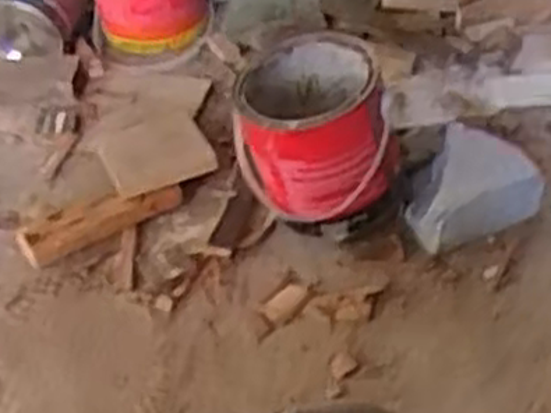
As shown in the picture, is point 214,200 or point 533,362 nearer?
point 533,362

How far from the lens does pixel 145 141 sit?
1193mm

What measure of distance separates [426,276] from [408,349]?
0.089m

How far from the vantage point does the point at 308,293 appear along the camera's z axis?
3.417ft

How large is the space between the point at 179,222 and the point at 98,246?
3.64 inches

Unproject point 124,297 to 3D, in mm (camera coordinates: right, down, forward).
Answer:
(-153, 93, 1057)

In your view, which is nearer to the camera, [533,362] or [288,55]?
[533,362]

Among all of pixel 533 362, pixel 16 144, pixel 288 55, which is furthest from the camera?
pixel 16 144

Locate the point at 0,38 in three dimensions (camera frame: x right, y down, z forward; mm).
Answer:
(-353, -217, 1338)

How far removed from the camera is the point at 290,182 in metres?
1.027

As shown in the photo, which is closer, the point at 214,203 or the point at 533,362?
the point at 533,362

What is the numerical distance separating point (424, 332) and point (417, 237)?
10.7 centimetres

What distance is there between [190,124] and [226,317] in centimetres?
26.6

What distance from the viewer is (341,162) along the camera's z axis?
1004mm

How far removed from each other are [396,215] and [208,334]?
23.9 cm

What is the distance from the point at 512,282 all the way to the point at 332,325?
0.190 meters

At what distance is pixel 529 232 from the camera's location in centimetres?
107.4

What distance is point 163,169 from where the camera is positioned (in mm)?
1167

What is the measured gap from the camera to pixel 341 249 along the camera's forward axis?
3.529ft

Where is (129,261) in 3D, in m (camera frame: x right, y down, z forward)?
(-0.160, 0.060, 1.134)

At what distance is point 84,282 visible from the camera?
1072 mm

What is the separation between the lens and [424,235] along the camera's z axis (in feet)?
3.454

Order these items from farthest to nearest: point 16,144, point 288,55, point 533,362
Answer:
1. point 16,144
2. point 288,55
3. point 533,362
